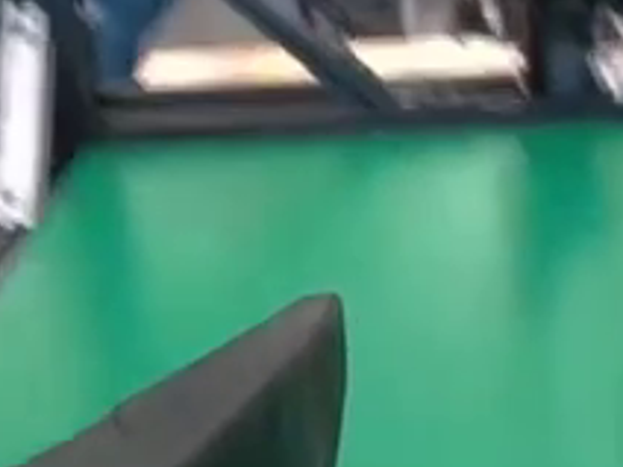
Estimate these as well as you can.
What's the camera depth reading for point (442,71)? 30.2 in.
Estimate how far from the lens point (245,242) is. 23.7 in.
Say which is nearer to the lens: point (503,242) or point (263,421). Point (263,421).
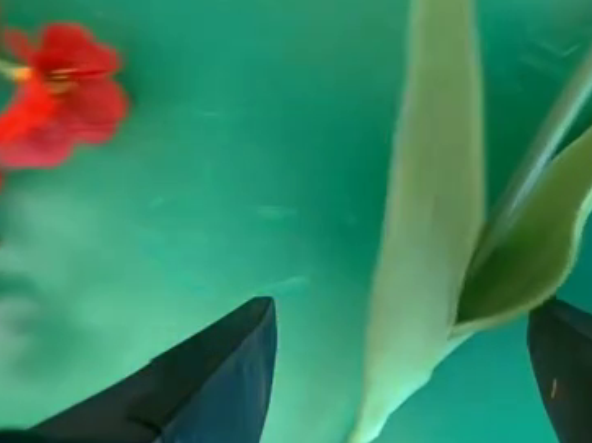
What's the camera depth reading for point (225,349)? 3.0 in.
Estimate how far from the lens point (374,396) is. 4.8 in.
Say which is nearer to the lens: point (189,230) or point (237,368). Point (237,368).
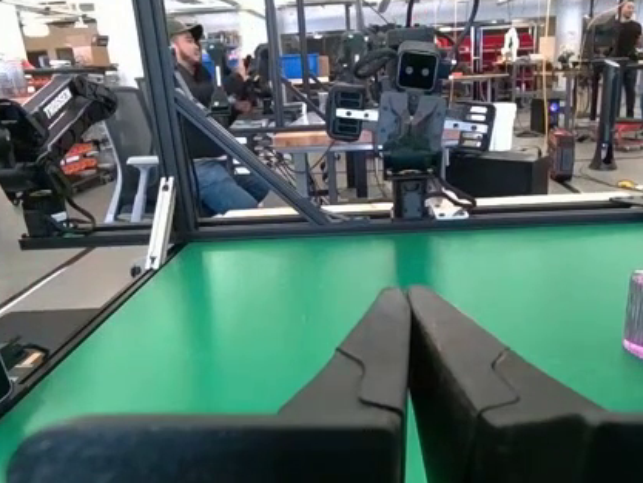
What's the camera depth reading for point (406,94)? 23.0 in.
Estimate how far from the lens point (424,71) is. 22.1 in.
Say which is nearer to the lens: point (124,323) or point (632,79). Point (124,323).
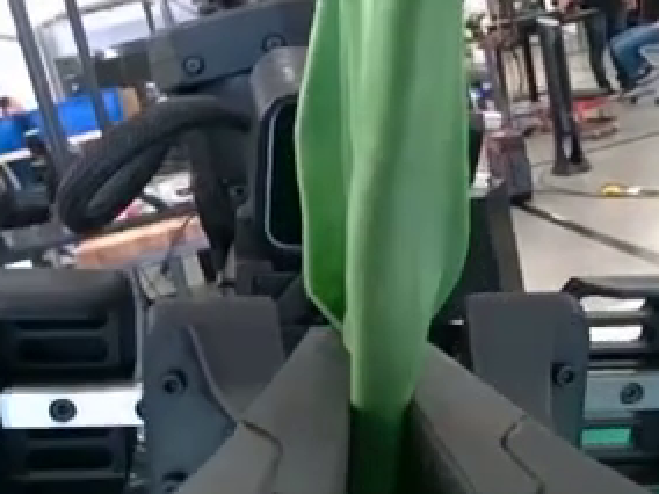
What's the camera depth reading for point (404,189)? 3.1 in.
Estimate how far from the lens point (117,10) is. 157.8 in.
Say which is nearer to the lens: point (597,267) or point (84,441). Point (84,441).
